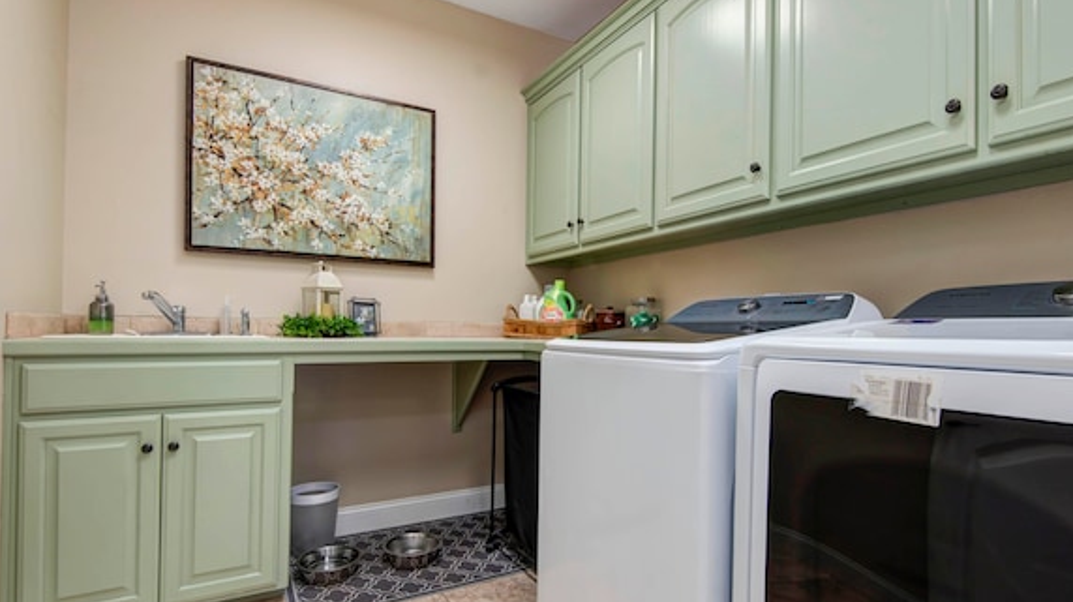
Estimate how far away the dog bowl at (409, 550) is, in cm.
226.0
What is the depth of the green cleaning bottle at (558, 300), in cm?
257.9
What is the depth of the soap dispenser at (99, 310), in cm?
191.3
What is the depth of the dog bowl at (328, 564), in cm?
210.9
